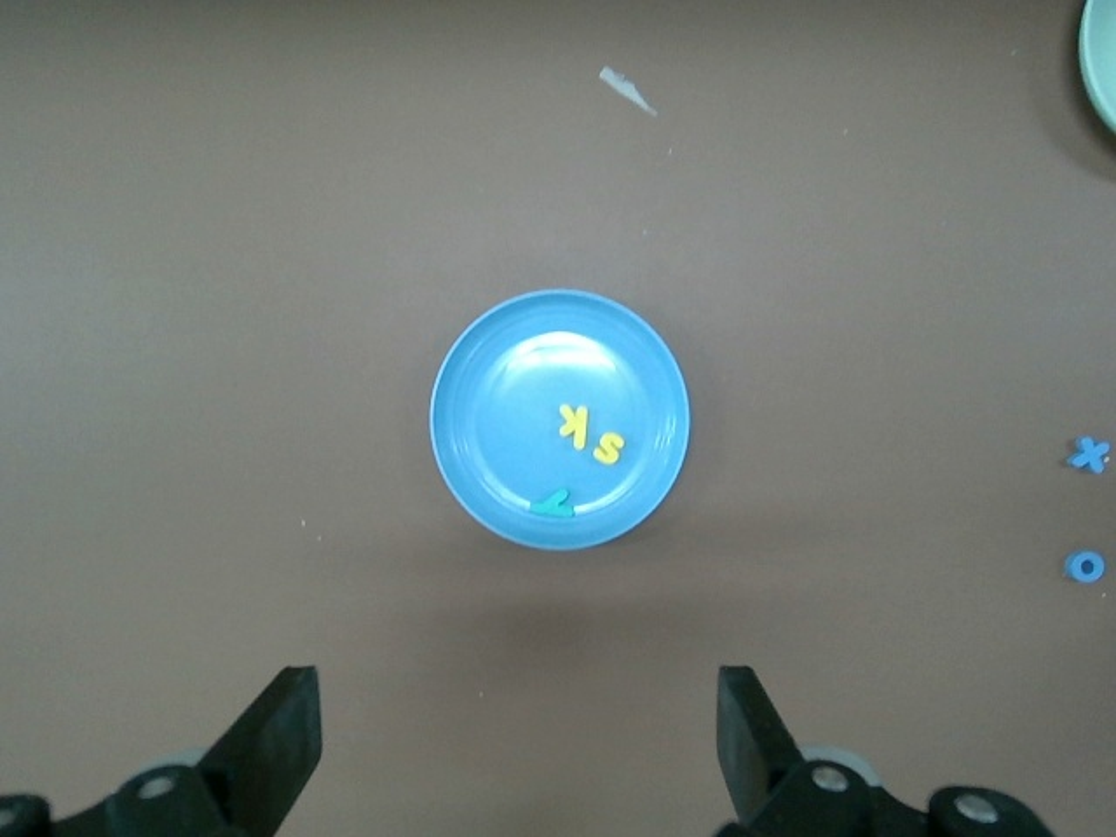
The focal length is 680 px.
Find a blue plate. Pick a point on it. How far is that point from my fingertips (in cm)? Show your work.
Where the fingertips would meet: pixel (521, 681), depth ≈ 16.4 cm
Blue plate: pixel (560, 405), depth ≈ 52.9 cm
Forward = object depth − fingertip depth = 52.9 − 16.4 = 36.5 cm
Right of the fingertips ≈ 0.8 cm
Down from the fingertips ≈ -7.8 cm
Total distance = √(forward² + right² + down²) = √(36.5² + 0.8² + (-7.8)²) = 37.3 cm
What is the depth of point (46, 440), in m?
0.550
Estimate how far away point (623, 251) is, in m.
0.528
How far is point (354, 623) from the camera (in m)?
0.552
